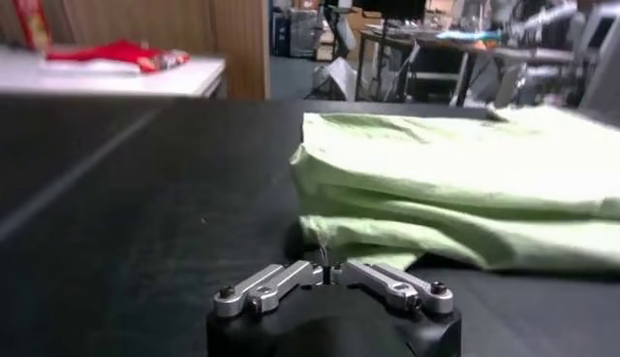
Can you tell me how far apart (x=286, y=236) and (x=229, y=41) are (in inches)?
42.74

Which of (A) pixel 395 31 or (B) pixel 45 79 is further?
(A) pixel 395 31

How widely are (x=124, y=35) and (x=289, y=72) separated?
12.534ft

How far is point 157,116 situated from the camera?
18.62 inches

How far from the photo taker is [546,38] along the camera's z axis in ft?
7.537

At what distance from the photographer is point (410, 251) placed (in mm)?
239

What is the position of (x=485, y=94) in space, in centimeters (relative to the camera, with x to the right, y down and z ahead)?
(158.9, -76.8, 286.3)

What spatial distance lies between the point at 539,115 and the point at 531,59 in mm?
1116

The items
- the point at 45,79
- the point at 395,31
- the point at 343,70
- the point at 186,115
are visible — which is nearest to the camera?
the point at 186,115

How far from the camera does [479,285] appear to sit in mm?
210

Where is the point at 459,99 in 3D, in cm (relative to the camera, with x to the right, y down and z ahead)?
(109.3, -58.5, 231.9)

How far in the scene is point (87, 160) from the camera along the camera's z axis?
1.118ft

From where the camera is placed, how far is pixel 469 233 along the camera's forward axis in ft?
0.725

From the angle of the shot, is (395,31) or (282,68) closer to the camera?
(395,31)

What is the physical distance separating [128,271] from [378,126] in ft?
1.143

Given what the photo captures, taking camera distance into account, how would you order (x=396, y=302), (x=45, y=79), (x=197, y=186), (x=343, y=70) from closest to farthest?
(x=396, y=302) → (x=197, y=186) → (x=45, y=79) → (x=343, y=70)

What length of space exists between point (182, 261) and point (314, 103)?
0.407 m

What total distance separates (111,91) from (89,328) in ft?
1.731

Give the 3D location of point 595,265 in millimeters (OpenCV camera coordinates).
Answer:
(199, 60, 220)

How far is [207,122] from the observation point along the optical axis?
0.459 metres

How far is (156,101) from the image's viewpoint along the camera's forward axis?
1.768ft

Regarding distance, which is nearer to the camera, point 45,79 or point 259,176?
point 259,176

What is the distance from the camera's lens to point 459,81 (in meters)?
3.685
